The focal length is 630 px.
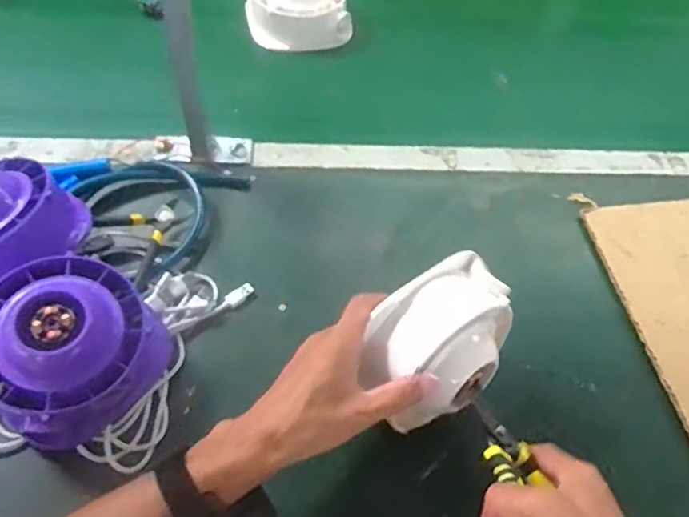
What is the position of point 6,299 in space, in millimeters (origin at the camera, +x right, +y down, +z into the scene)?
(-260, 32, 495)

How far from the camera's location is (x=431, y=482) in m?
0.503

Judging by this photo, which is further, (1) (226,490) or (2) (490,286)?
(2) (490,286)

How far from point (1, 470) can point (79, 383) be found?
0.103 metres

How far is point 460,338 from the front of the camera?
1.459 feet

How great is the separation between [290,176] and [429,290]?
0.938 feet

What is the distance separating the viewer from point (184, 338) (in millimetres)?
561

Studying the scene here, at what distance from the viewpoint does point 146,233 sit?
612mm

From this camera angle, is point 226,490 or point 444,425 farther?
point 444,425

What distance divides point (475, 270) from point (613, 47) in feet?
1.969

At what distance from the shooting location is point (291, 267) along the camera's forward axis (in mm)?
613

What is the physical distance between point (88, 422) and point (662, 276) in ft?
1.783

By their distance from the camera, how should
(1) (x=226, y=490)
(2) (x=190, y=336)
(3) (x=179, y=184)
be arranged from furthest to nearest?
1. (3) (x=179, y=184)
2. (2) (x=190, y=336)
3. (1) (x=226, y=490)

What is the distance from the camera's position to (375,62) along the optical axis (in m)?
0.817

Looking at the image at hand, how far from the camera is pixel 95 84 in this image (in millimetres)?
762

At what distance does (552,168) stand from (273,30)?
38.5 cm

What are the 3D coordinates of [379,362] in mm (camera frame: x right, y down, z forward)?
(25, 75, 450)

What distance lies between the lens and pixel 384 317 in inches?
17.63

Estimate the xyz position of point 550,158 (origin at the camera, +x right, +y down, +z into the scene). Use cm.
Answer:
(23.7, -11.5, 71.2)

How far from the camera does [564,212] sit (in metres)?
0.664

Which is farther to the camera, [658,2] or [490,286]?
[658,2]

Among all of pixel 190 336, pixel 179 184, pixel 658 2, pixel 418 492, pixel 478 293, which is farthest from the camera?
pixel 658 2

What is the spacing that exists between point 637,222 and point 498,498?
38.6cm
